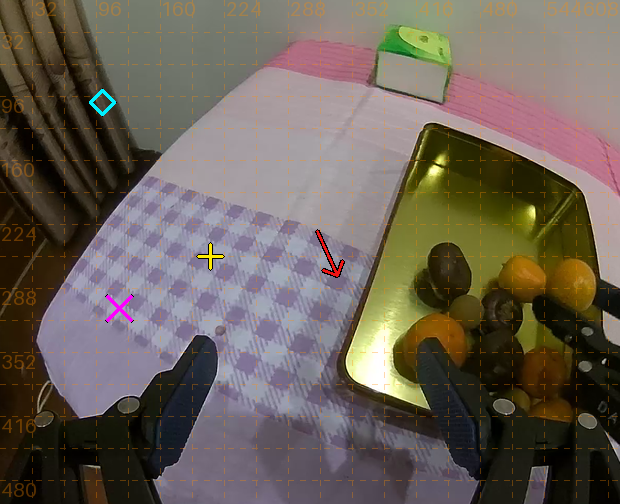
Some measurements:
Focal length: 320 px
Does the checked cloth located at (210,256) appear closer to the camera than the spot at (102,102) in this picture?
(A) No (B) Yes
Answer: B
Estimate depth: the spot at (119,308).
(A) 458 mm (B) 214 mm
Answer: B
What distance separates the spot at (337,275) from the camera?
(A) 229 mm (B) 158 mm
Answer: A
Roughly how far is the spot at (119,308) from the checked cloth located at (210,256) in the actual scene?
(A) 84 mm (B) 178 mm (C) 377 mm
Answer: A
